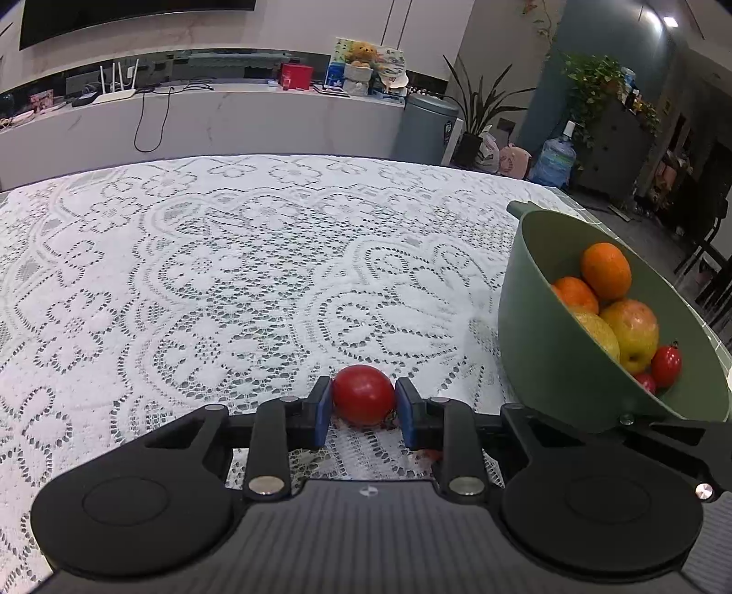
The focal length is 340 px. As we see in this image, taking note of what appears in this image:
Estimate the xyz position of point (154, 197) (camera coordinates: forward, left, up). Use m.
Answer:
(0.271, 0.205, 0.104)

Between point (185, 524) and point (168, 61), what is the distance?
184.6 centimetres

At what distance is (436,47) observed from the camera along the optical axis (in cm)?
153.3

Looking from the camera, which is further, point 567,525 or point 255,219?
point 255,219

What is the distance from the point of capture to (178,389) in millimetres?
149

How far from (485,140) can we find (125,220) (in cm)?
216.4

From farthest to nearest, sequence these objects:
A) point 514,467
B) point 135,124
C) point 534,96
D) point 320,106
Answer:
1. point 534,96
2. point 320,106
3. point 135,124
4. point 514,467

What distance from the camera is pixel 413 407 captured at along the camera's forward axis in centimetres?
11.5

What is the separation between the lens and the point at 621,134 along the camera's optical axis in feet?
6.850

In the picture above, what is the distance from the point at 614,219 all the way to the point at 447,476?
10.827 feet

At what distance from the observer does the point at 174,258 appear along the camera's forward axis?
0.712 feet

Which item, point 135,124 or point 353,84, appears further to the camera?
point 353,84

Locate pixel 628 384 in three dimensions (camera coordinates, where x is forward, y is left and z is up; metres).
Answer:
(0.107, -0.107, -0.032)

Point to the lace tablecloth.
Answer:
[206, 293]

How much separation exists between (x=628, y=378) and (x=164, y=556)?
0.507ft

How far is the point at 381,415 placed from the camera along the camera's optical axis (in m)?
0.149

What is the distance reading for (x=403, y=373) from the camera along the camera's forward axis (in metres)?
0.192

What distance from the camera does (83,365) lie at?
138 mm
